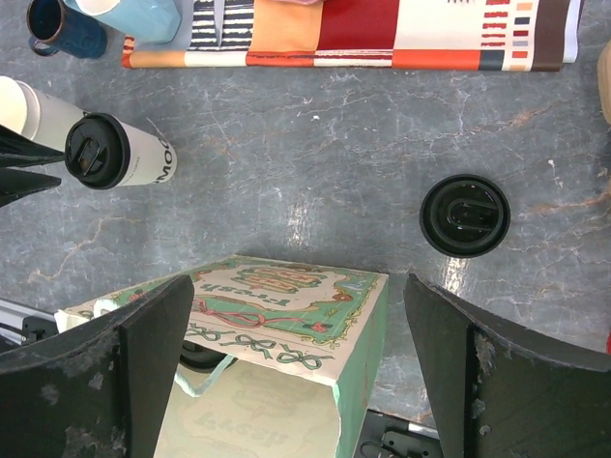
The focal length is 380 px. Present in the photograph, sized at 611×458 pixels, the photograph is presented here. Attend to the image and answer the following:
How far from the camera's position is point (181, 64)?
1.694ft

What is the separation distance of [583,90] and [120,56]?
599mm

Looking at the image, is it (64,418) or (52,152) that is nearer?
(64,418)

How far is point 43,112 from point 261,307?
1.326 feet

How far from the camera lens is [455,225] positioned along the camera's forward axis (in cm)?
39.0

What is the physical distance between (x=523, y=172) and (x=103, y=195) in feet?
1.886

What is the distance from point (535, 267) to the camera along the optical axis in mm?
410

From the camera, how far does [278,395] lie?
39.5cm

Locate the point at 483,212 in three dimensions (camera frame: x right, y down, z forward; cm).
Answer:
(18.1, -1.7, 38.3)

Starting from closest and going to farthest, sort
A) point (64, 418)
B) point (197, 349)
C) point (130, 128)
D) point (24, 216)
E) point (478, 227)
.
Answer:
point (64, 418), point (197, 349), point (478, 227), point (130, 128), point (24, 216)

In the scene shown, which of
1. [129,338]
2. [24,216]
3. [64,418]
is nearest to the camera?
[64,418]

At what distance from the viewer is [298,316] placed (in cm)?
28.0

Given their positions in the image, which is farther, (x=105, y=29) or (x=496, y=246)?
(x=105, y=29)

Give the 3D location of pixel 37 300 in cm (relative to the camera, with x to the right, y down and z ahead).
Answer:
(-45.8, 12.1, 63.4)

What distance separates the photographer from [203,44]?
51.1cm

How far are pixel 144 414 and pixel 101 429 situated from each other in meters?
0.023

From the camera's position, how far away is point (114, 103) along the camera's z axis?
565 mm

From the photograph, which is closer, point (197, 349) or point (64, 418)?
point (64, 418)

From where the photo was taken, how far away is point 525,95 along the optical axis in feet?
1.326

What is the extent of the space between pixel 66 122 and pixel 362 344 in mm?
492

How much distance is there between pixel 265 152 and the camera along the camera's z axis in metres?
0.496

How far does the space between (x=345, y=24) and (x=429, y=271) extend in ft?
1.025

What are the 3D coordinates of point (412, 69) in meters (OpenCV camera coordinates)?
(0.123, -0.184, 0.433)
